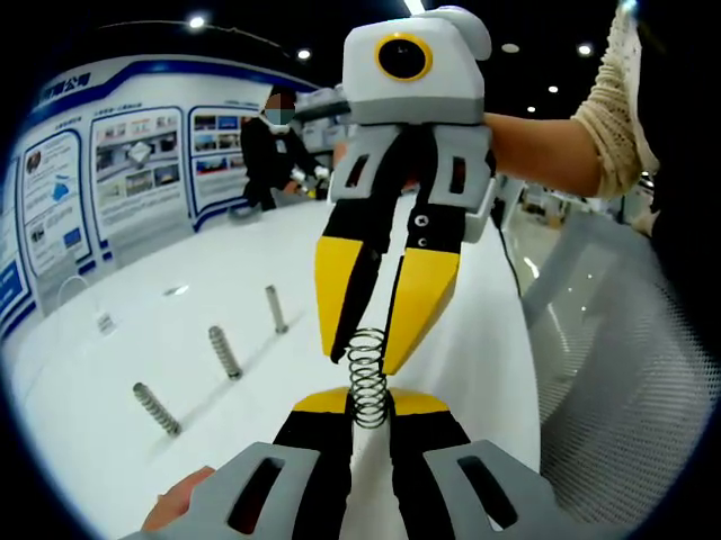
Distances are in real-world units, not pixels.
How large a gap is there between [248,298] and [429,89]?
0.35 m

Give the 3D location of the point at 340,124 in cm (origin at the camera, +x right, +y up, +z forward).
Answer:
(-42.4, 261.1, 350.1)

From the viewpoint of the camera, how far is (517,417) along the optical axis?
138 millimetres

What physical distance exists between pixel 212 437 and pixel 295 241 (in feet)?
1.78

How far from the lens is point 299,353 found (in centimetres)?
23.2

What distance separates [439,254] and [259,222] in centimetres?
102.2

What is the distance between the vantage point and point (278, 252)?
1.777 feet

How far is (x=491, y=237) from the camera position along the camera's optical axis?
0.59m

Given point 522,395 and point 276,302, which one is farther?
point 276,302

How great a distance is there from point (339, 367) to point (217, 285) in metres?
0.31

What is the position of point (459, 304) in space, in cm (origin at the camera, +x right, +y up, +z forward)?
(12.6, -3.8, 30.3)

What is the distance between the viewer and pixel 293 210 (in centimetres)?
115.7

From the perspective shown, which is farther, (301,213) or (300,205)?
(300,205)

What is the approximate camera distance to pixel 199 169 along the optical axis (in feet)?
5.55

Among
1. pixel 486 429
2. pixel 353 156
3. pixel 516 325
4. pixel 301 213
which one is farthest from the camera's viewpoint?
pixel 301 213

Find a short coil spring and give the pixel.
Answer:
[366, 377]

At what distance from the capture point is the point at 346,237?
0.10 metres

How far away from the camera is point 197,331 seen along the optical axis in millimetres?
260
